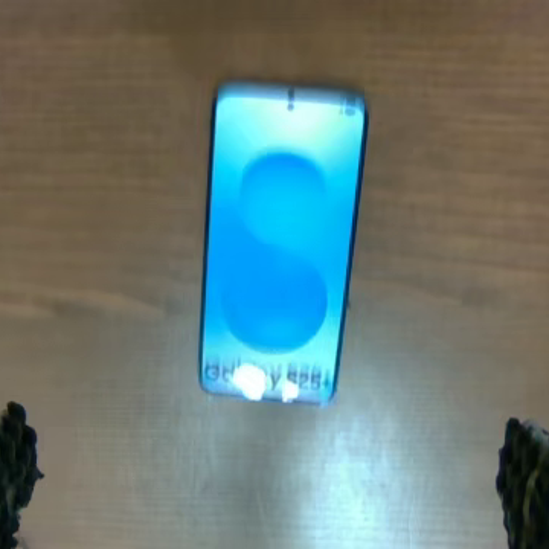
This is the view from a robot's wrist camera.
**Question:** Is the phone located at (288, 128) positioned less than 0.4 m from the arm's fingertips? Return a boolean.
**Answer:** True

